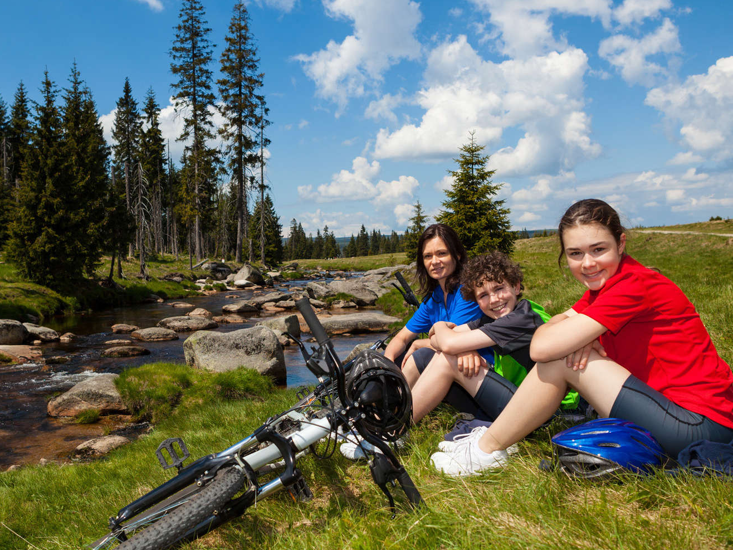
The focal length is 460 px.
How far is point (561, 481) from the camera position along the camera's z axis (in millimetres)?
2379

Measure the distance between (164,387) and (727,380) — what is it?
28.6ft

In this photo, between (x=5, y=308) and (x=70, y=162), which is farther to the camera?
(x=70, y=162)

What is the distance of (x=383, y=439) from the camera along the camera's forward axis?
92.6 inches

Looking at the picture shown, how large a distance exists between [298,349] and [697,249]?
18385mm

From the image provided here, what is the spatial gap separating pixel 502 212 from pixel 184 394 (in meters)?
15.1

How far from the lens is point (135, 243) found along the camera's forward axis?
38081 millimetres

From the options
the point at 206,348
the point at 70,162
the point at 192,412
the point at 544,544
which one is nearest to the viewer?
the point at 544,544

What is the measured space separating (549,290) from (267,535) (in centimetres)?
1146

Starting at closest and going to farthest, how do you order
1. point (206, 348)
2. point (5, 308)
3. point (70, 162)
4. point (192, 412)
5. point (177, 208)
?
1. point (192, 412)
2. point (206, 348)
3. point (5, 308)
4. point (70, 162)
5. point (177, 208)

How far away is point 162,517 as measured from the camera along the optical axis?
6.62ft

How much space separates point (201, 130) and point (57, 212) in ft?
56.2

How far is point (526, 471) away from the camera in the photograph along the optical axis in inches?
102

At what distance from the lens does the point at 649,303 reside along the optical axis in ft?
7.84

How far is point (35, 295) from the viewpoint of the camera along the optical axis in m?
18.4

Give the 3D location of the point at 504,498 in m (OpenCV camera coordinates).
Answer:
(0.70, 1.13, 2.32)

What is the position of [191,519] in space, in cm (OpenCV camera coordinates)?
(-76, 107, 200)

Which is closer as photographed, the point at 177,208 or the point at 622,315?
the point at 622,315

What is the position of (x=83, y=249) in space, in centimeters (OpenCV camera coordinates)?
(-1253, -112, 2054)

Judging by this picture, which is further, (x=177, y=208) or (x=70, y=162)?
(x=177, y=208)

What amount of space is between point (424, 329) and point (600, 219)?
7.08 ft

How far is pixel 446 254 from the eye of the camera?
4191 millimetres

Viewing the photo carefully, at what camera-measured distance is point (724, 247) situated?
64.3 ft
